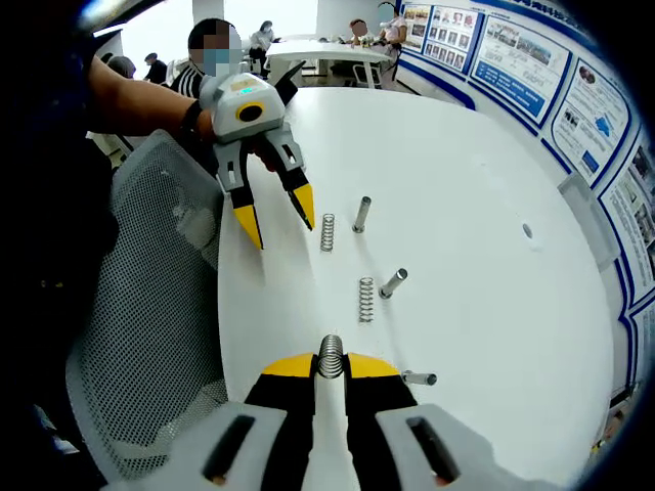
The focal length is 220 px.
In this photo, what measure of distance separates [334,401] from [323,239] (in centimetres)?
19.4

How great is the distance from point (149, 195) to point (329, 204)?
252 millimetres

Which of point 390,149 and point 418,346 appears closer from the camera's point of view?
point 418,346

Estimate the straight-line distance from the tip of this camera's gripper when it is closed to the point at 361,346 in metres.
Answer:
0.10

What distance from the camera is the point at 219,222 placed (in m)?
0.31

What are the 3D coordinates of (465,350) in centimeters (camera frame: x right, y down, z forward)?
(17.0, 12.4, 21.6)

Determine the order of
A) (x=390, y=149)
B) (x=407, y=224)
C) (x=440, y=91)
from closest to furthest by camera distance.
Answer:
1. (x=407, y=224)
2. (x=390, y=149)
3. (x=440, y=91)

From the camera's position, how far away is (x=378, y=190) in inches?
13.18

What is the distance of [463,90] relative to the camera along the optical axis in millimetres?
1732

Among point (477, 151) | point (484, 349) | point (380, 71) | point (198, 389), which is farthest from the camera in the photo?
point (380, 71)

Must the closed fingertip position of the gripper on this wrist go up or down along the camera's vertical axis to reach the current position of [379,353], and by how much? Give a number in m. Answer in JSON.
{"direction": "down", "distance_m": 0.049}

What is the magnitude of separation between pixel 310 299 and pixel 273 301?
4.3 cm

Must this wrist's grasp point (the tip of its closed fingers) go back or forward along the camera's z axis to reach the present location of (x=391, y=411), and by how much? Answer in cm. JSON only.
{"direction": "back", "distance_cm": 7.3}

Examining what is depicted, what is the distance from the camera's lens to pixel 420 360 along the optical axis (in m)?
0.21

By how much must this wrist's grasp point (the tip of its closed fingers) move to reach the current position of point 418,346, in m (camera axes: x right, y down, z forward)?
(0.096, 0.047, 0.094)

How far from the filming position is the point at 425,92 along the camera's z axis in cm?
232.3

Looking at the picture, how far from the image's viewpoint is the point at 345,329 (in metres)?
0.23

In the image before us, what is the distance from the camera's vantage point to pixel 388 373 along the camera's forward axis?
0.267 ft

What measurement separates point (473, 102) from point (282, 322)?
291.8 cm

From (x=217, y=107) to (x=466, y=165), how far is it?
51.1 centimetres

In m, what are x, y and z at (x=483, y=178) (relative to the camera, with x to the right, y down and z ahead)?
(0.361, -0.176, 0.398)

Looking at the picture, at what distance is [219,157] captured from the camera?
0.19 m

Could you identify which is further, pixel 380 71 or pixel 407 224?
pixel 380 71

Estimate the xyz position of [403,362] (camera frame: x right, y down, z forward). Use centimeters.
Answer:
(8.1, 12.3, 21.0)

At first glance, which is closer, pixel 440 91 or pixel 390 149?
pixel 390 149

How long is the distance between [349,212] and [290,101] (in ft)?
1.52

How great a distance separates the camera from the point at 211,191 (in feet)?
0.98
